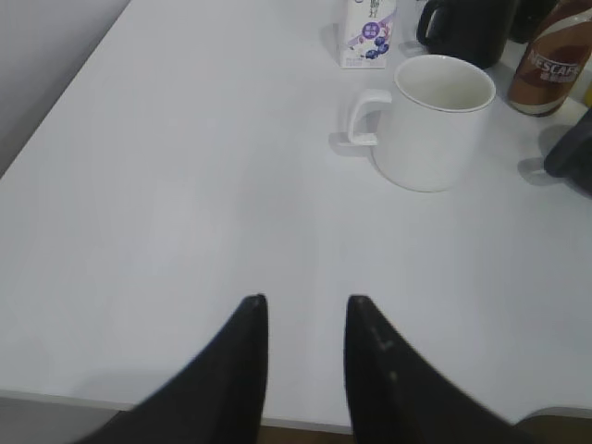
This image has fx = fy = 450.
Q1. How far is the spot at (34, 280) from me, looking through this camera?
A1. 32.7 cm

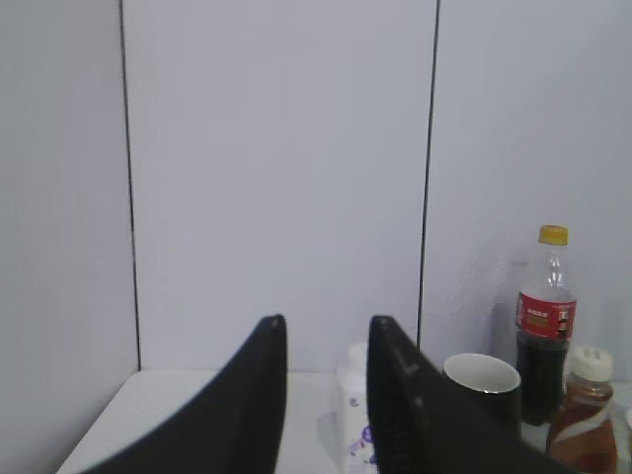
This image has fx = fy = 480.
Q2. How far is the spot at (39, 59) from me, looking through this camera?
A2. 48.9 cm

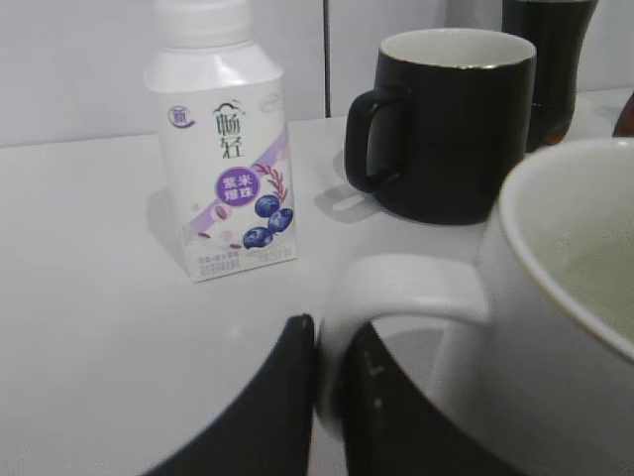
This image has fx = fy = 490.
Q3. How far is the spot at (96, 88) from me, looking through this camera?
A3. 36.6 cm

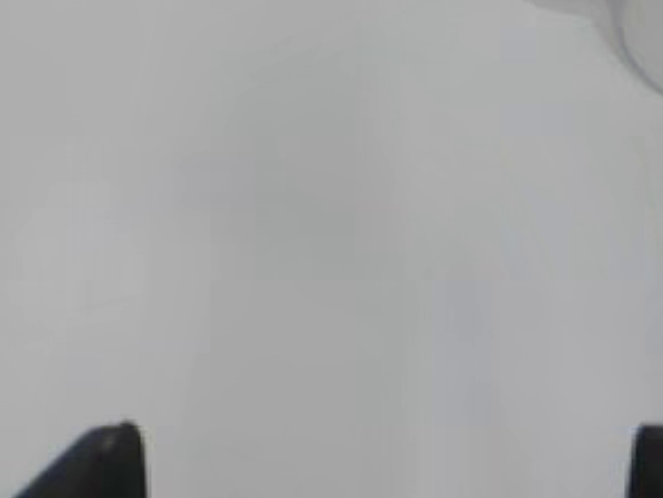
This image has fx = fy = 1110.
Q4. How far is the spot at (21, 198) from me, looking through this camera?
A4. 39.2 cm

